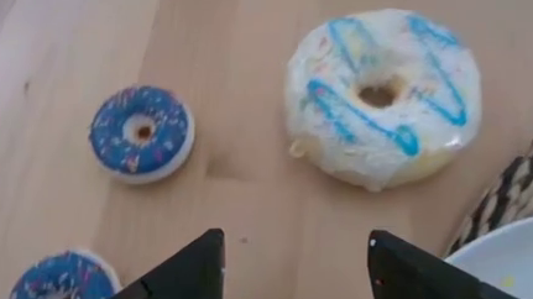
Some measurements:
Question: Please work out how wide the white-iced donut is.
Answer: Looks like 7.9 centimeters.

